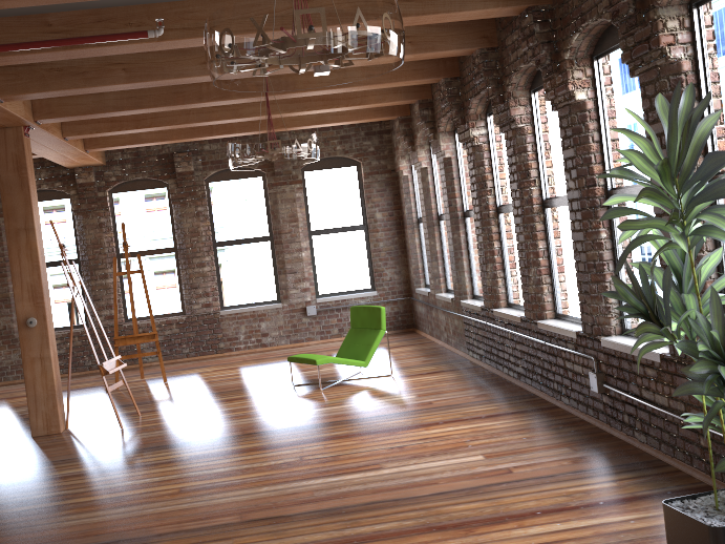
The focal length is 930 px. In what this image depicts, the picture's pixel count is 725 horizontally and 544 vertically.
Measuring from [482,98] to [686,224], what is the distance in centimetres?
575

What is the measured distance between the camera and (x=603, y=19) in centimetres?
588

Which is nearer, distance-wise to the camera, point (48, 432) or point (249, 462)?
point (249, 462)

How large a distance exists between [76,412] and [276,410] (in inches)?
107

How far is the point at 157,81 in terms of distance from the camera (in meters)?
7.86

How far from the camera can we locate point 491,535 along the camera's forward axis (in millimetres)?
4896

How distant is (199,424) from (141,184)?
625cm

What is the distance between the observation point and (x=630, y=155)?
370cm

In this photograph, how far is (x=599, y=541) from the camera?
463 cm

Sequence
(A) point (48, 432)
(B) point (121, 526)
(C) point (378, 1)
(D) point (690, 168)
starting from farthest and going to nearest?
(A) point (48, 432) > (B) point (121, 526) > (D) point (690, 168) > (C) point (378, 1)

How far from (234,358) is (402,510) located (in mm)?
8497

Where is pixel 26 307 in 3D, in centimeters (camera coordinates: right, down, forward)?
(-333, 35, 916)

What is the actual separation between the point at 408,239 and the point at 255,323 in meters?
2.68

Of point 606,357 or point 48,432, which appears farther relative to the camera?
point 48,432

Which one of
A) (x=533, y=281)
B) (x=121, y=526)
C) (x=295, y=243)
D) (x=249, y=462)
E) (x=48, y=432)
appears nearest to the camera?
(x=121, y=526)

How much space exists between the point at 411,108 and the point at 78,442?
20.6 ft

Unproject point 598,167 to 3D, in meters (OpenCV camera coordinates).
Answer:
(1.69, -0.75, 6.68)

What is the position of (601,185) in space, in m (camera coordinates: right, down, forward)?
(1.71, -0.62, 6.69)

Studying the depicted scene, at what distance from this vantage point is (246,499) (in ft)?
20.0

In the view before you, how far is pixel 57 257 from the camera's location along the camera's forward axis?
553 inches

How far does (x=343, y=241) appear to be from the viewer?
14.6 metres

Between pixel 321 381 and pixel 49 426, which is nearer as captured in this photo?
pixel 49 426

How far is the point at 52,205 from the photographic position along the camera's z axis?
14016 mm
